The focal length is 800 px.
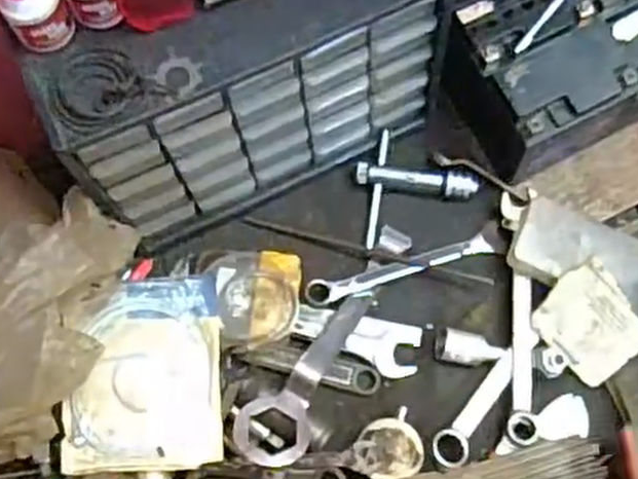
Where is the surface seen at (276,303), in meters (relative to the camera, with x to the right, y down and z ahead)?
(-0.037, 0.058, 0.697)

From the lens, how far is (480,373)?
66.9cm

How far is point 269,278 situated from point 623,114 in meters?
0.34

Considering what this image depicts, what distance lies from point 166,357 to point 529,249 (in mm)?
319

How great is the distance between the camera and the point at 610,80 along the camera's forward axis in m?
0.66

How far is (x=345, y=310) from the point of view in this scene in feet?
2.28

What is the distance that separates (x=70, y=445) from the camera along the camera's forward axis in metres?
0.62

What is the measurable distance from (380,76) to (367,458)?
0.30 meters

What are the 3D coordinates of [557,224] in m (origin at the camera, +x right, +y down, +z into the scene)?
(0.205, -0.011, 0.687)

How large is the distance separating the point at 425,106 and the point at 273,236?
180 millimetres

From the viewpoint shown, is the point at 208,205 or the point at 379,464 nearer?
the point at 379,464

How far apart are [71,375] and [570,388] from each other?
0.41 meters

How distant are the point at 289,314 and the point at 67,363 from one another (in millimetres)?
194

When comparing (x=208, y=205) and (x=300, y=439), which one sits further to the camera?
(x=208, y=205)

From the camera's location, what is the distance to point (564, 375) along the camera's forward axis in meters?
0.68

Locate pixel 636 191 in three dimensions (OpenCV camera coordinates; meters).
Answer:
(0.288, -0.041, 0.728)

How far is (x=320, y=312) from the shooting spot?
2.309ft

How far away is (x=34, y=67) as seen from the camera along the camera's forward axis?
560 millimetres

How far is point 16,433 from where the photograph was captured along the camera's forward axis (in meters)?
0.57

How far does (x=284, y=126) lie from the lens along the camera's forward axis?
2.145 ft
